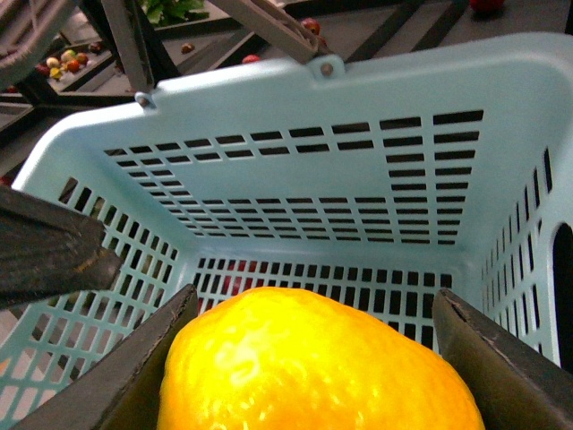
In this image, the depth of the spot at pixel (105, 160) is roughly 316 millimeters.
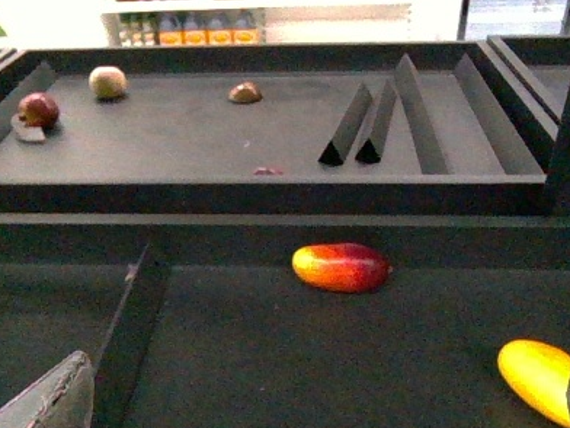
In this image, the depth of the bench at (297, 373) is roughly 636 millimeters.
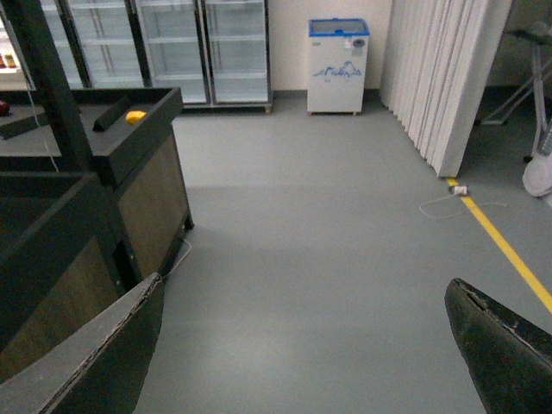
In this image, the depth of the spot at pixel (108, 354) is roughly 71 millimeters.
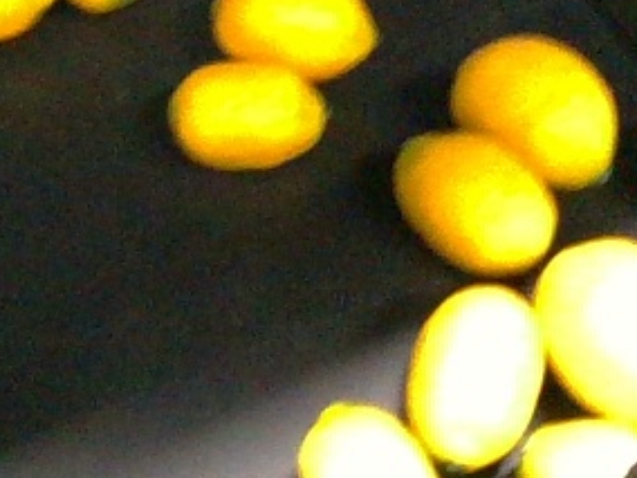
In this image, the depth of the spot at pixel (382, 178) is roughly 493 millimeters.
